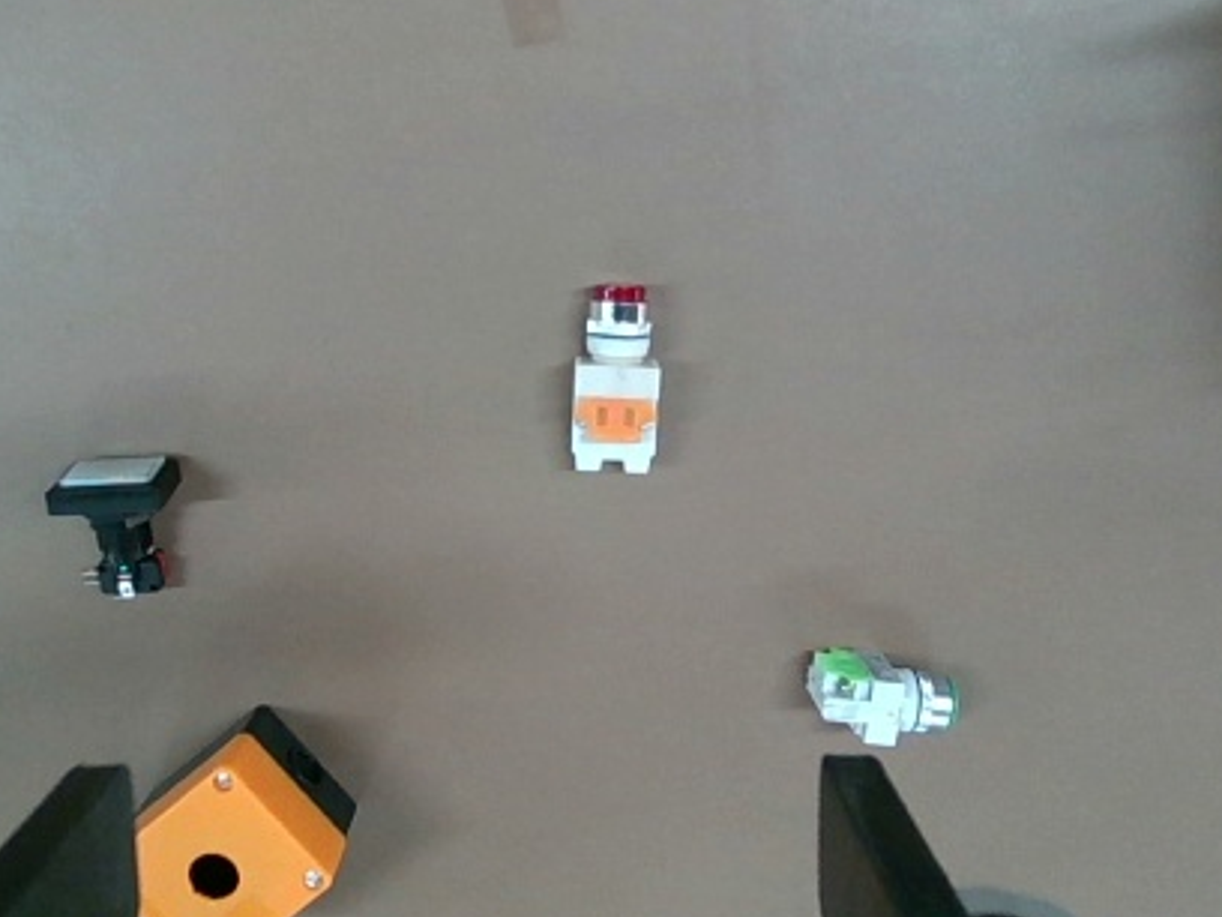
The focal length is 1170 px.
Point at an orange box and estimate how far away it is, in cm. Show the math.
Location: (244, 837)
Endpoints: (174, 777), (295, 915)
Size in the image = √((295 − 174)² + (915 − 777)²) = 184 px
Physical size ≈ 7.9 cm
Depth = focal length × physical size / size in the image = 1170 × 7.9 / 184 = 50.2 cm
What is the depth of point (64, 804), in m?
0.14
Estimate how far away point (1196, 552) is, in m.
0.54
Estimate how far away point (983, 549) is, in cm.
54.1
